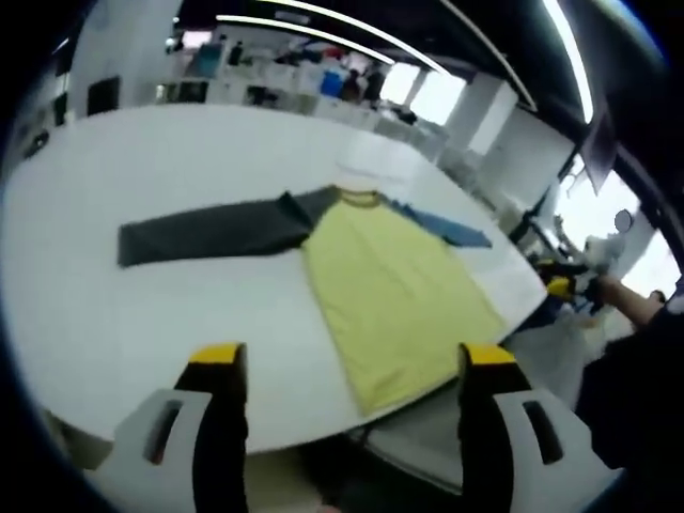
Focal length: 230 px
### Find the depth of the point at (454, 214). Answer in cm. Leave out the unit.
73.7

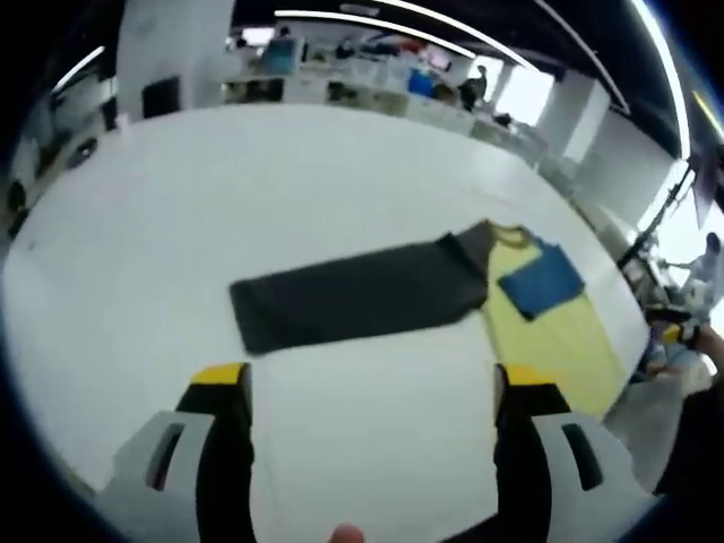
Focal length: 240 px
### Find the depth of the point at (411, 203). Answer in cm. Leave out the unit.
43.0

